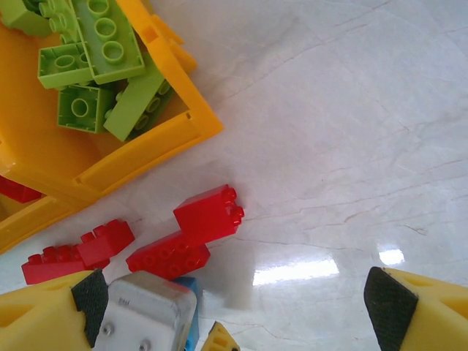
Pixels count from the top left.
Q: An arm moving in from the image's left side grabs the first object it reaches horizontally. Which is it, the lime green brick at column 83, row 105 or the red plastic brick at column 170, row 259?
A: the lime green brick
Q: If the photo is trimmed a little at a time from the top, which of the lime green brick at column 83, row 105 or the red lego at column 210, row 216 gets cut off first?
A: the lime green brick
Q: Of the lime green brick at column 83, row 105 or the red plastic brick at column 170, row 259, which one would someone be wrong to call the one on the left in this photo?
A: the red plastic brick
